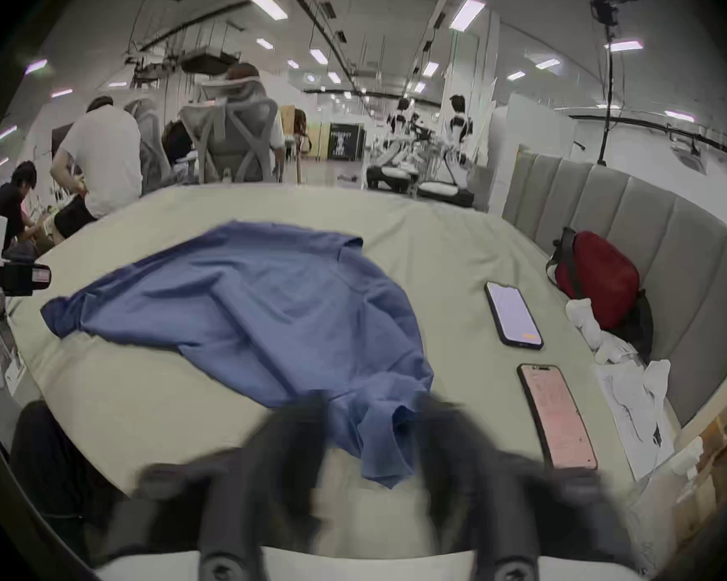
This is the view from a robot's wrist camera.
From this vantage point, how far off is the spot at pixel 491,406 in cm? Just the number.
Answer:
21.2
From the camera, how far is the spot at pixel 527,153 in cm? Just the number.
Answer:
73.8
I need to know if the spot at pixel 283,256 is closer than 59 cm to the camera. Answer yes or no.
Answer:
yes
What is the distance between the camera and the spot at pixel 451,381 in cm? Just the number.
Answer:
23.9
